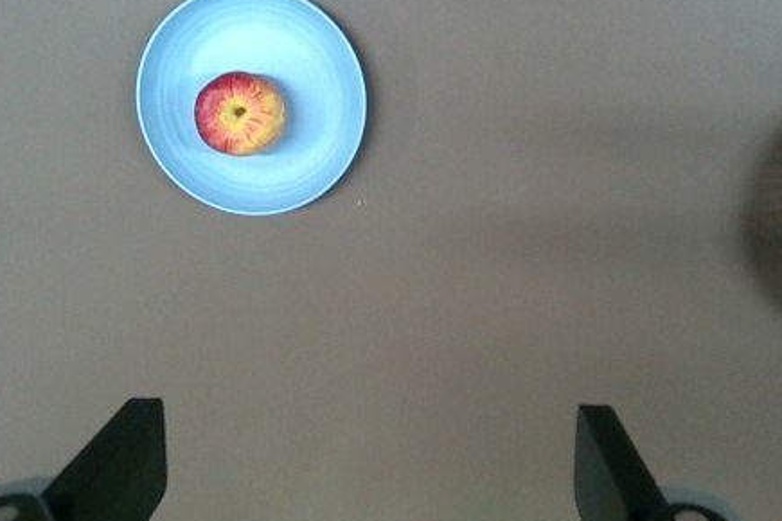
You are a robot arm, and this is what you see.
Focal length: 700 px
Seen from the wrist camera, the apple seen at (241,112) is offset from the fingertips by 131 mm left.
To be level with the apple seen at (241,112), the gripper must still advance 407 mm.
